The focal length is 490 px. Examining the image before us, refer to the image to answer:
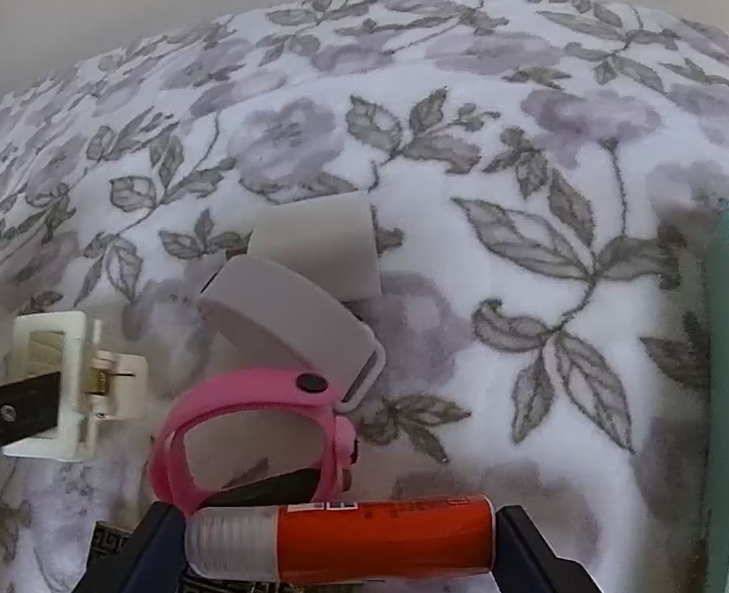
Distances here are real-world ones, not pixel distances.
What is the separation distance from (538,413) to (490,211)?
0.274 ft

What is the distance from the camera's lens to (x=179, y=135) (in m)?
0.275

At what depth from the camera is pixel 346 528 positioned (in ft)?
0.324

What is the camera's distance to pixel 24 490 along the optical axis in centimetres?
16.5

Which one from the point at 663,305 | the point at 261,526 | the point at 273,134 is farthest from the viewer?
the point at 273,134

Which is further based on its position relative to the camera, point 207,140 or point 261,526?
point 207,140

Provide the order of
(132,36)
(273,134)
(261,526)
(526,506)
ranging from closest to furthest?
1. (261,526)
2. (526,506)
3. (273,134)
4. (132,36)

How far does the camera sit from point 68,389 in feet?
0.448

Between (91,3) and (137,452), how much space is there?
50.3 centimetres

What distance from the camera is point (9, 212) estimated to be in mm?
301

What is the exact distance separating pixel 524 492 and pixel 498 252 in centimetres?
8.7

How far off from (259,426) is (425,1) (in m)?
0.313

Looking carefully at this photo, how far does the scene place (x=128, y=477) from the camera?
0.159m

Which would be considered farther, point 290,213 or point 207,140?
point 207,140

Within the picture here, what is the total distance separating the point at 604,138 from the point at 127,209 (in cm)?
24.7

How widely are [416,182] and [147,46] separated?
14.28 inches

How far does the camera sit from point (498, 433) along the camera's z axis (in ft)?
0.465

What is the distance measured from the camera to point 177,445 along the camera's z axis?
0.124 m

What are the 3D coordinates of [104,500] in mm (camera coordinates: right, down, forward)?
(-98, 74, 155)

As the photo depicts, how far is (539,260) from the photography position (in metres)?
0.173

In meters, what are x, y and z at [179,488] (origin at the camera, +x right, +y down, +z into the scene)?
(-0.055, 0.056, 0.130)

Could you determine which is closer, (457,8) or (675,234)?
(675,234)

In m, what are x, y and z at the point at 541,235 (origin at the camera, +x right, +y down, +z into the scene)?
(0.067, -0.025, 0.178)
